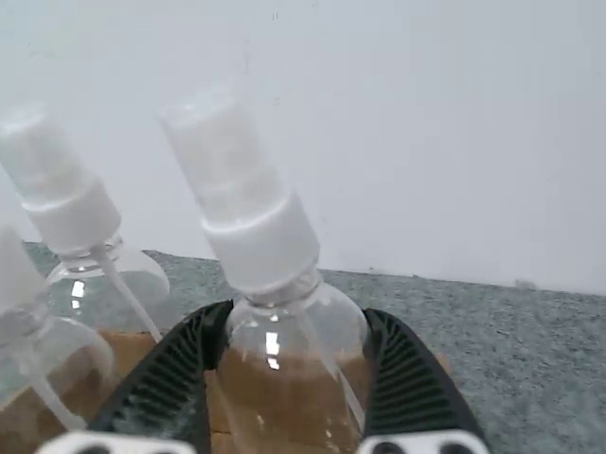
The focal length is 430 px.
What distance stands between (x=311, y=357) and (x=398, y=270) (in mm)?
209

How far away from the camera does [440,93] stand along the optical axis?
25.2cm

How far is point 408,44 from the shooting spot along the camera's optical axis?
9.73 inches

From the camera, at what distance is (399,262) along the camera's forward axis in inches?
11.91

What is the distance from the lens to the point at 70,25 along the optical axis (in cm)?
32.6

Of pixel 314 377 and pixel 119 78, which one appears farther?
pixel 119 78

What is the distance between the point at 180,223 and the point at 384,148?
7.44 inches

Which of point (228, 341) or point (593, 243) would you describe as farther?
point (593, 243)

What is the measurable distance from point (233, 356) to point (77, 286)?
73 mm

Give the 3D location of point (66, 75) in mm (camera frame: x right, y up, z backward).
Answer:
(-197, 123, -345)

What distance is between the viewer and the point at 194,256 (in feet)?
1.23

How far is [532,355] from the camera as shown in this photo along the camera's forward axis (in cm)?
21.7

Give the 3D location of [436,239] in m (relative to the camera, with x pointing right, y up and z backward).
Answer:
(0.084, -0.008, -0.288)

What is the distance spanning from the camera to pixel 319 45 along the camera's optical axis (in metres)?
0.27

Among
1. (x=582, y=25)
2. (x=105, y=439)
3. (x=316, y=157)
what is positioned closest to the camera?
(x=105, y=439)

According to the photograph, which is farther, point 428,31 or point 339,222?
point 339,222

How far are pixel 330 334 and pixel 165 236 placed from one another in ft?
0.99

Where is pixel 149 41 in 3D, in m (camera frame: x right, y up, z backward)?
(-0.117, 0.134, -0.307)

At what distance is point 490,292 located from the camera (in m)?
0.27

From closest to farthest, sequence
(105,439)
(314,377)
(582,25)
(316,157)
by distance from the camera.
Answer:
(105,439) < (314,377) < (582,25) < (316,157)

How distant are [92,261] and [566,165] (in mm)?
244

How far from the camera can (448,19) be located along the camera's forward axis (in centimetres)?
23.5

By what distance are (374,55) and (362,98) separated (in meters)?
0.03
